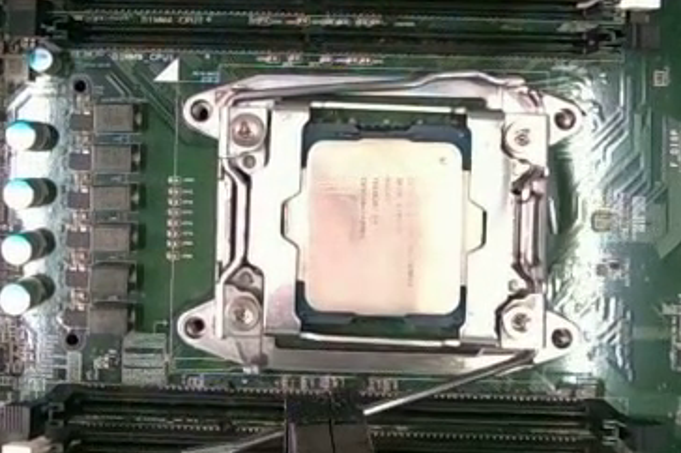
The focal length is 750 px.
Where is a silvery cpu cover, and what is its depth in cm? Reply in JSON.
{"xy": [509, 223], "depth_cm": 18.5}
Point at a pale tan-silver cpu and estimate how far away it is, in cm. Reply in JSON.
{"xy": [384, 231], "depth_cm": 18.4}
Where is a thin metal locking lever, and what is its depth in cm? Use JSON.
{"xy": [446, 386], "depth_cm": 18.8}
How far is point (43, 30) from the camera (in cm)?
18.3
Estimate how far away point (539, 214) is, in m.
0.19
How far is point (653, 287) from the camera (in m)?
0.19
